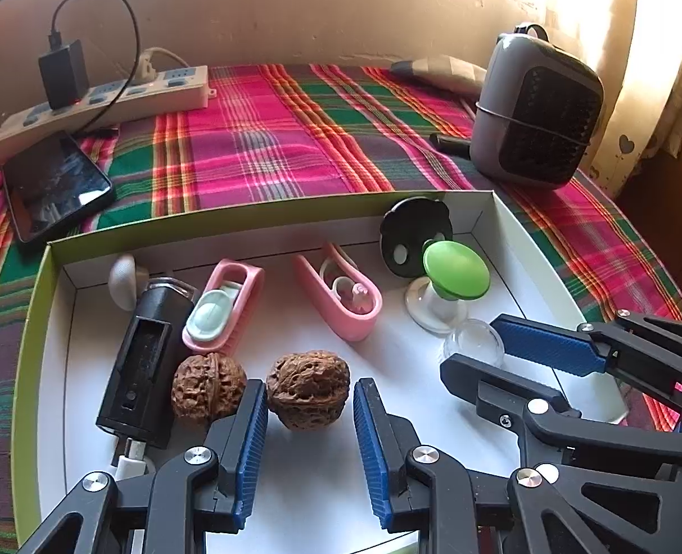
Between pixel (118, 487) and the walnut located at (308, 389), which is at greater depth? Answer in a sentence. Depth comparison of pixel (118, 487) and the walnut located at (308, 389): the farther is the walnut located at (308, 389).
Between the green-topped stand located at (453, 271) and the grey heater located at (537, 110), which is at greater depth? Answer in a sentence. Depth comparison of the green-topped stand located at (453, 271) and the grey heater located at (537, 110): the farther is the grey heater.
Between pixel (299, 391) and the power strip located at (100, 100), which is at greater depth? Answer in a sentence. Depth comparison of pixel (299, 391) and the power strip located at (100, 100): the farther is the power strip located at (100, 100).
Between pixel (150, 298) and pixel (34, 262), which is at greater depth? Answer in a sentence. Depth comparison of pixel (150, 298) and pixel (34, 262): the farther is pixel (34, 262).
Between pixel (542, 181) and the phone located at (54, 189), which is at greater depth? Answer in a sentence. Depth comparison of pixel (542, 181) and the phone located at (54, 189): the farther is pixel (542, 181).
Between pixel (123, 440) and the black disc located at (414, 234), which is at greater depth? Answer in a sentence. Depth comparison of pixel (123, 440) and the black disc located at (414, 234): the farther is the black disc located at (414, 234).
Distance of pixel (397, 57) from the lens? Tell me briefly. Measured from the camera, pixel (397, 57) is 0.47 meters away.
